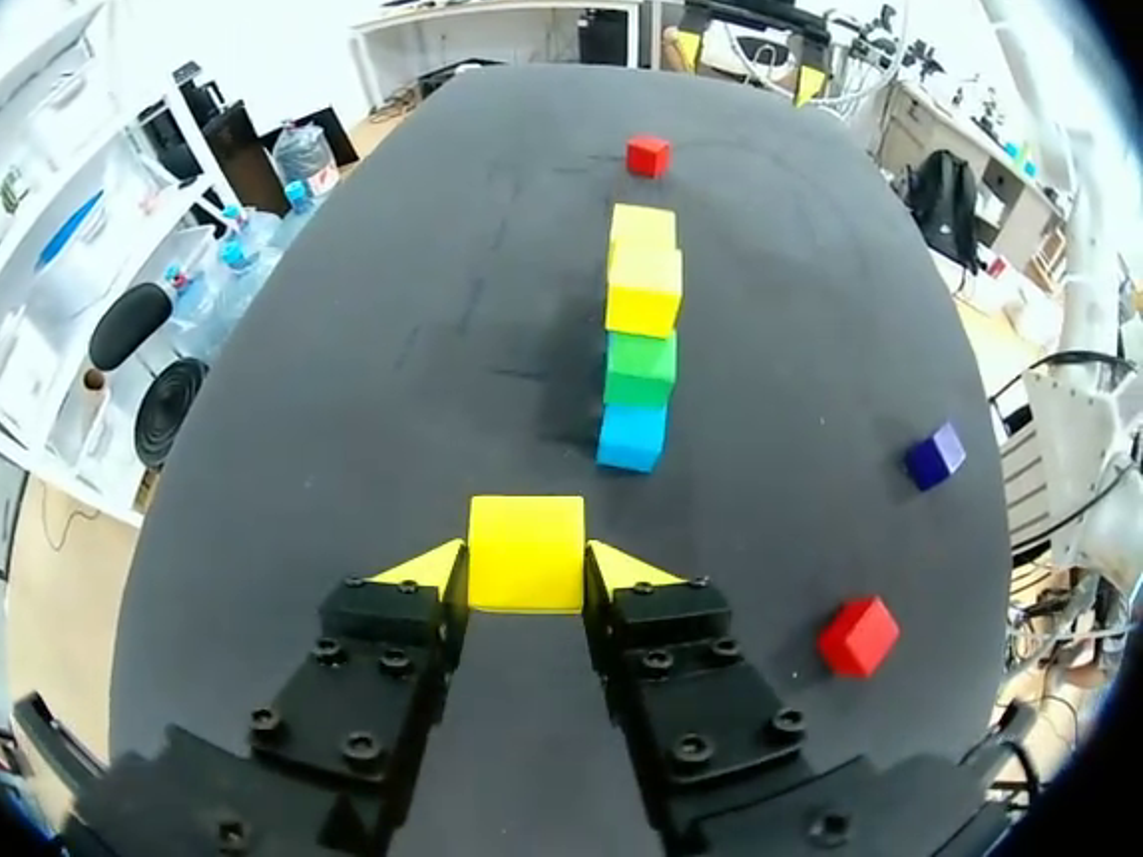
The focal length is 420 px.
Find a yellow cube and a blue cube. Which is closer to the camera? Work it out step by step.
Yellow cube: pixel (526, 539), depth ~ 10.7 cm
Blue cube: pixel (632, 437), depth ~ 19.4 cm
Compare the depths: 10.7 < 19.4
Closer to the camera: yellow cube
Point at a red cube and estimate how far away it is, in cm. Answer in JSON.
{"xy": [646, 150], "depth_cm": 33.1}
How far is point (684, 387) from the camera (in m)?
0.238
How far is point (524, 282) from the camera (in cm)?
29.4
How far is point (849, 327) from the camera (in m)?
0.248
